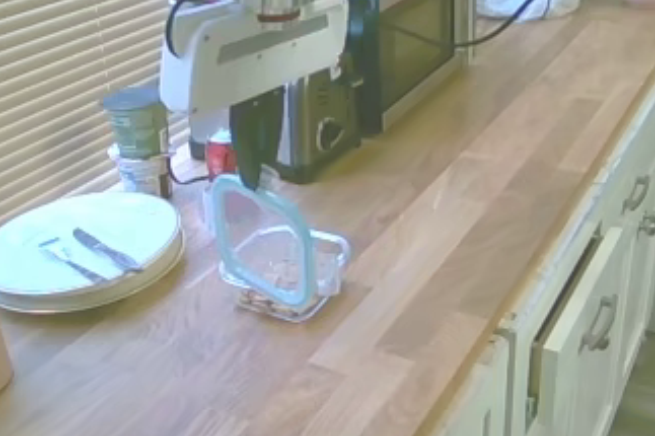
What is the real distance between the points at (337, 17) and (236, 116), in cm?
12.8
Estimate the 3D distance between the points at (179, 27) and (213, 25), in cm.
2.5
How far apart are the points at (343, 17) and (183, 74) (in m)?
0.185
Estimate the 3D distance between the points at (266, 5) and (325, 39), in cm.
11.2
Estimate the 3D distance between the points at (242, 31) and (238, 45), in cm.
1.2
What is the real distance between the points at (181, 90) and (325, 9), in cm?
16.6
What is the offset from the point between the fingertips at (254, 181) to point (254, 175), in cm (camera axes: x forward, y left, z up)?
-1.8, -0.2, 0.5
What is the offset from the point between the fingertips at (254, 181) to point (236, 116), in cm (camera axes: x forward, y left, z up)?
-4.4, 1.2, 5.6
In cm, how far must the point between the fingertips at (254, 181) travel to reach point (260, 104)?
8.4
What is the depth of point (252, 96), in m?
0.669
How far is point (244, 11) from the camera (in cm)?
61.6
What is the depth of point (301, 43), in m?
0.686
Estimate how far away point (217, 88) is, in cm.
61.9
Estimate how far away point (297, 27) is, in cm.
67.8
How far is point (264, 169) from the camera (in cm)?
72.1
